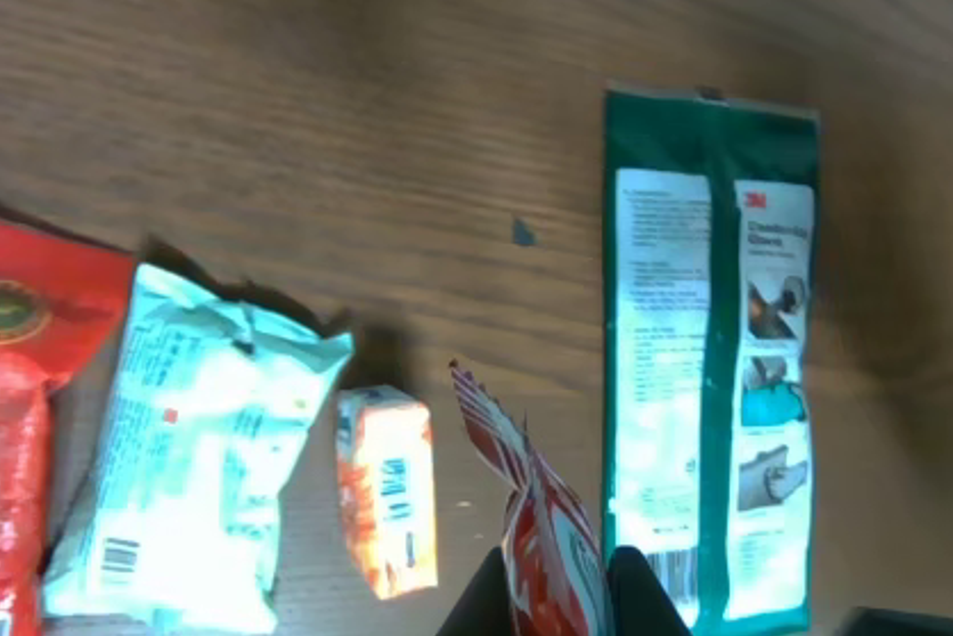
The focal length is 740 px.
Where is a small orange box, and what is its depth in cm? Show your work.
Location: (381, 438)
Edges: (382, 388), (390, 597)
Span in the image = √((390 − 382)² + (597 − 388)²) = 209 px
Actual span ≈ 8.0 cm
Distance from the camera = focal length × actual span / span in the image = 740 × 8.0 / 209 = 28.3 cm
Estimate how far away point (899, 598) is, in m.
0.485
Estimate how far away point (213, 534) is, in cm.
27.3
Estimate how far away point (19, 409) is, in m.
0.241
